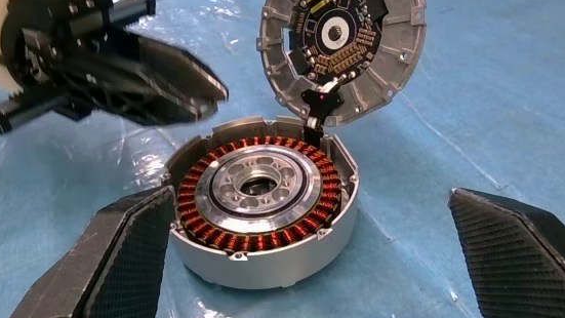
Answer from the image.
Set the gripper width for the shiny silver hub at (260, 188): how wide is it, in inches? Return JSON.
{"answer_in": 2.3}
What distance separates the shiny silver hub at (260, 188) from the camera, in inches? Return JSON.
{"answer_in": 7.9}
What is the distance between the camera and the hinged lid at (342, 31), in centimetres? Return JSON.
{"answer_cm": 19.8}
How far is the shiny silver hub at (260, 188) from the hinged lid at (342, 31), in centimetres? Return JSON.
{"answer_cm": 8.7}
